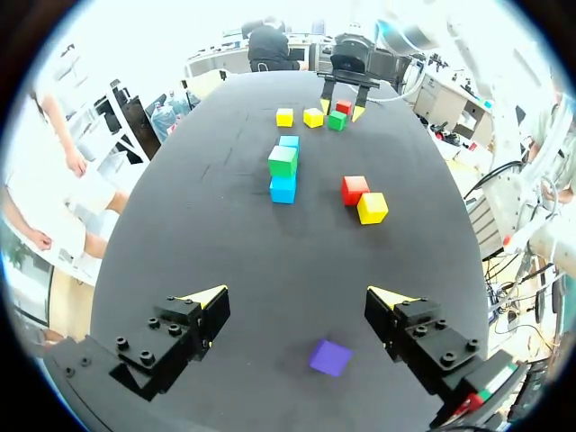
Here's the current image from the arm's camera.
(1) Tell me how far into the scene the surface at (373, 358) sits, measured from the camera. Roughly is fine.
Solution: The surface at (373, 358) appears at a camera distance of 16cm.
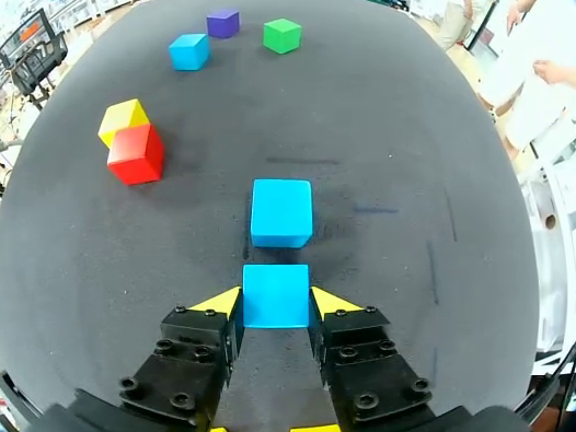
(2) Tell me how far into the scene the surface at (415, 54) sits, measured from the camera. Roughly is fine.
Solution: The surface at (415, 54) appears at a camera distance of 25cm.
